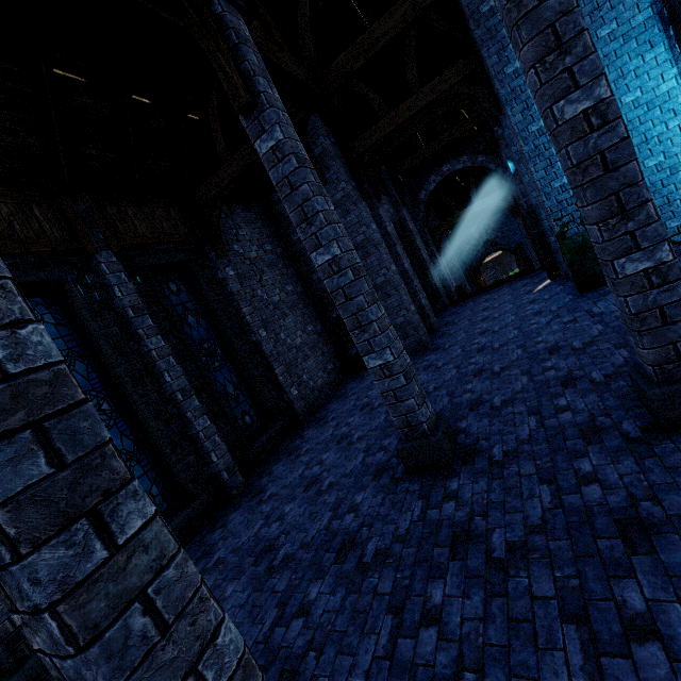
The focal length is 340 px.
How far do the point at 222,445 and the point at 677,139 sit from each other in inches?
485

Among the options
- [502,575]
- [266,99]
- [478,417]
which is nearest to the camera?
[502,575]

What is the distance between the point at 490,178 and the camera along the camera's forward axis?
22.3 metres

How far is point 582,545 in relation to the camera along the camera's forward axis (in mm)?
2965

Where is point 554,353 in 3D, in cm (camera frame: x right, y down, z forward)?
(417, 26, 662)

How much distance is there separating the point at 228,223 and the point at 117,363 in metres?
5.65

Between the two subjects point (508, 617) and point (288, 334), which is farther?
point (288, 334)

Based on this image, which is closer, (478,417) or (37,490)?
(37,490)

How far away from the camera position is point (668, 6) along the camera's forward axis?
7.10m

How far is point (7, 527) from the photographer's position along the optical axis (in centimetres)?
120

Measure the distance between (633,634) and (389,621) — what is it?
1.85 m

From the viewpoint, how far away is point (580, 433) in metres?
4.25

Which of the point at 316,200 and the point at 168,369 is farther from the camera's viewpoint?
the point at 168,369

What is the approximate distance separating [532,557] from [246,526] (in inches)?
186

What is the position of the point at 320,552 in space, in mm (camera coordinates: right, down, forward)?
(-259, 2788, 4473)

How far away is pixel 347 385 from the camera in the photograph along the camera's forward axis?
466 inches

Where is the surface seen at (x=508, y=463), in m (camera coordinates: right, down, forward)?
(2.15, 1.58, 4.37)

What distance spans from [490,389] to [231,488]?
5704 millimetres

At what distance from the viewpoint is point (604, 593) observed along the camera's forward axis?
101 inches

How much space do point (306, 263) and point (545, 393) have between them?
29.6 feet

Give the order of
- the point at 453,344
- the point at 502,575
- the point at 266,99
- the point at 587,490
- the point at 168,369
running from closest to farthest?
1. the point at 502,575
2. the point at 587,490
3. the point at 266,99
4. the point at 168,369
5. the point at 453,344

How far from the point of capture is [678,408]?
3529 millimetres

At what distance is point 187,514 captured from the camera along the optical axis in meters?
6.46
